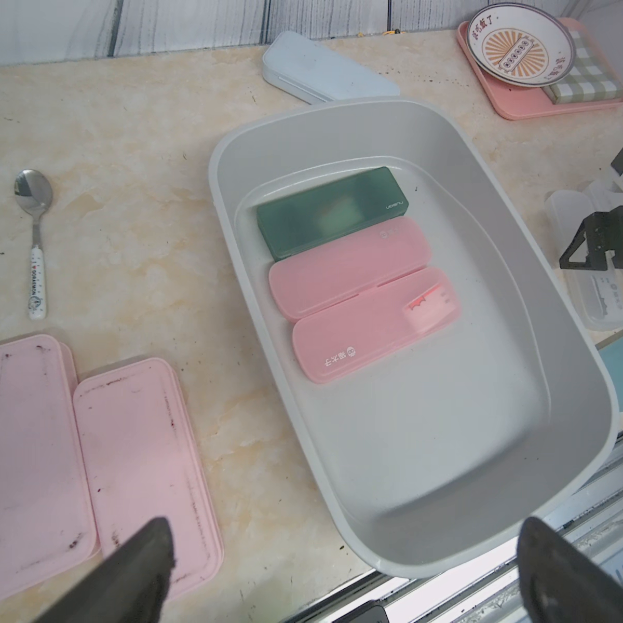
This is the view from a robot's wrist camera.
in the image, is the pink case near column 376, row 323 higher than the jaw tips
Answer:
yes
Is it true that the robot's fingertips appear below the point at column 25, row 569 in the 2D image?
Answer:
no
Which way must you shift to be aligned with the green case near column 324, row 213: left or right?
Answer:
left
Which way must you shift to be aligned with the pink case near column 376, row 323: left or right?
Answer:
right
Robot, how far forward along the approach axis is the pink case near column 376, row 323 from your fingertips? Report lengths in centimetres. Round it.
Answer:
30 centimetres
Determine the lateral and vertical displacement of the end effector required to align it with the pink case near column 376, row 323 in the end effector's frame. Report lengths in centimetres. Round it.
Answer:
5 centimetres to the right and 9 centimetres down
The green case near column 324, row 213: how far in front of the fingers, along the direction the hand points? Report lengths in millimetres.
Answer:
384 millimetres
